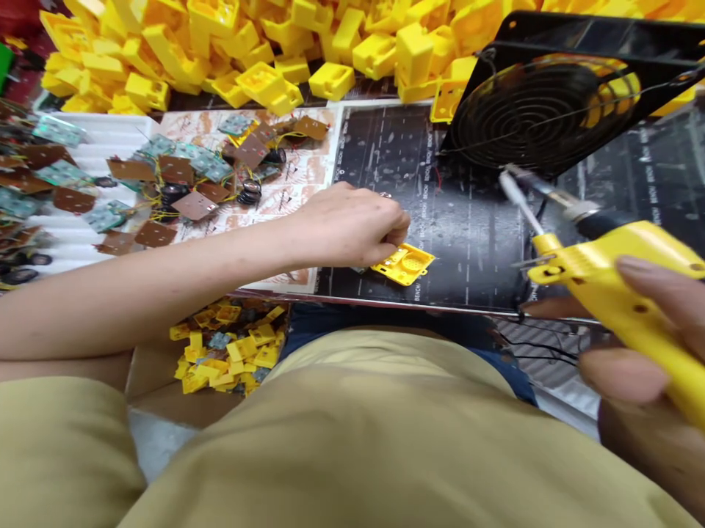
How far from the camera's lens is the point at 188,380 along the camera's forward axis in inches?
20.49

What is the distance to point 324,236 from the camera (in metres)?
0.138

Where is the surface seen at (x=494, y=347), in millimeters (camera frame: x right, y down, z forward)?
(219, 172, 378)

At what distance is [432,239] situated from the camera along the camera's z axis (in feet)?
0.807

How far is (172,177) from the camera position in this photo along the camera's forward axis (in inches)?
9.98

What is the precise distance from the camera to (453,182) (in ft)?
0.852

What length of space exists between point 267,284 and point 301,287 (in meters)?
0.038

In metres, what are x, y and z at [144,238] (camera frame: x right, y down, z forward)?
(-0.233, -0.037, 0.249)

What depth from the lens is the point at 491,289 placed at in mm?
230

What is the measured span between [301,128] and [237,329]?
0.497 metres

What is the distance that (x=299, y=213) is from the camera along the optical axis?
14.9 cm

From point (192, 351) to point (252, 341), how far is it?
7.15 inches

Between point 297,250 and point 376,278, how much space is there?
125mm

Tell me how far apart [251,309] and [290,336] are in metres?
0.176

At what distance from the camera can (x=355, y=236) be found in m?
0.146

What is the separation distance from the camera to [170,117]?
32.5cm

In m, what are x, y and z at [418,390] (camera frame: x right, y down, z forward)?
(0.049, 0.125, 0.179)
